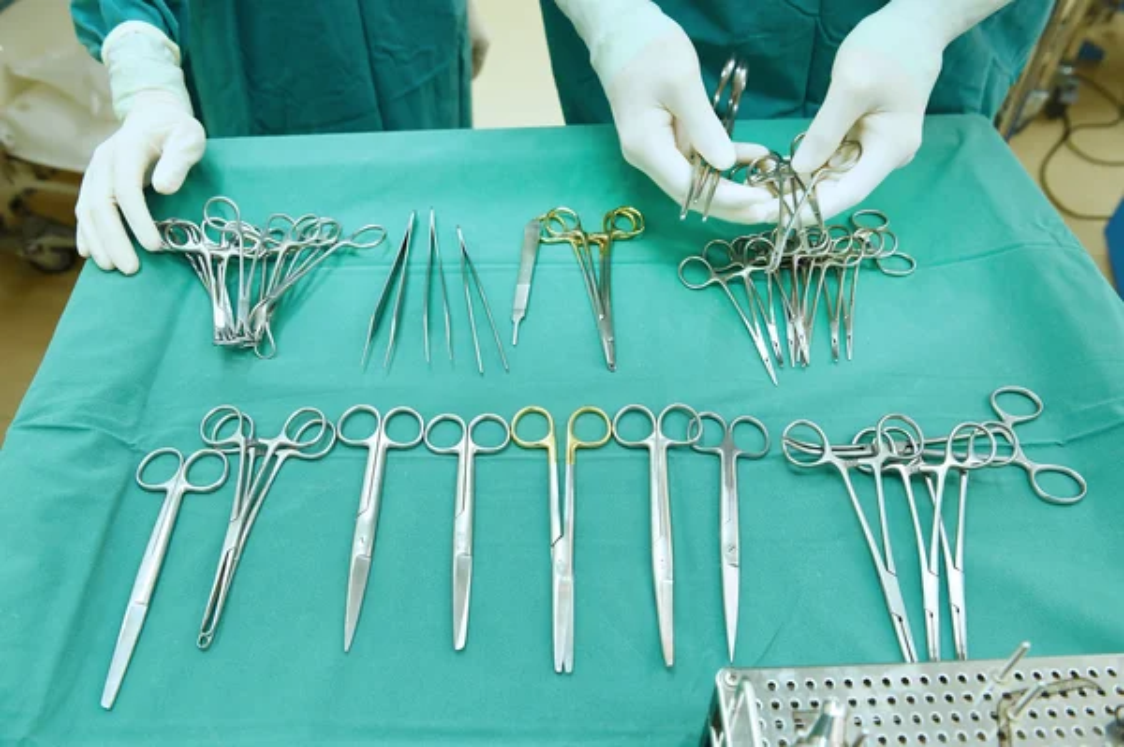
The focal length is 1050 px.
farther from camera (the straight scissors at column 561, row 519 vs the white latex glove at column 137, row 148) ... white latex glove
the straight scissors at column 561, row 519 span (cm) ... 16.5
